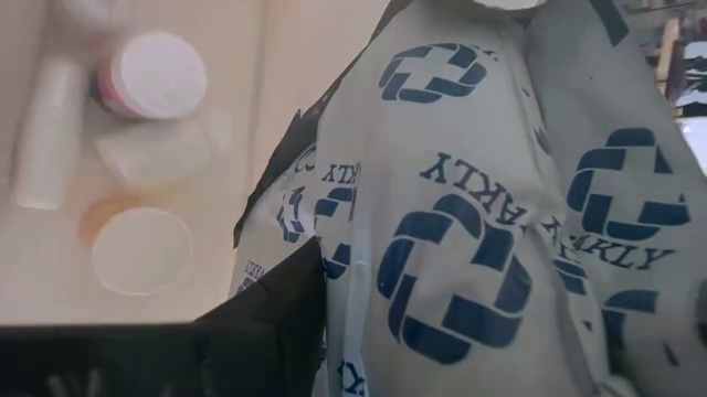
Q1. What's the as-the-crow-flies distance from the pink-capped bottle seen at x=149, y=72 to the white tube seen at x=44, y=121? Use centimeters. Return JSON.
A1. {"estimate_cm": 8.1}

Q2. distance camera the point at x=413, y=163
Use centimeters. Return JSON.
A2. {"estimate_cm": 8.3}

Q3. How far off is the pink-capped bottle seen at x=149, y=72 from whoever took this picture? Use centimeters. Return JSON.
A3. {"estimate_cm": 16.7}

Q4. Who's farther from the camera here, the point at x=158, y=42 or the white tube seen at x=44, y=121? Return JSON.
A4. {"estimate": "white tube seen at x=44, y=121"}

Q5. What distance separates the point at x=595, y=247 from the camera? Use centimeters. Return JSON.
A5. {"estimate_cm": 8.8}

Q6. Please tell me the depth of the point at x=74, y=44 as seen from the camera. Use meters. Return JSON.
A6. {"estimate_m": 0.204}

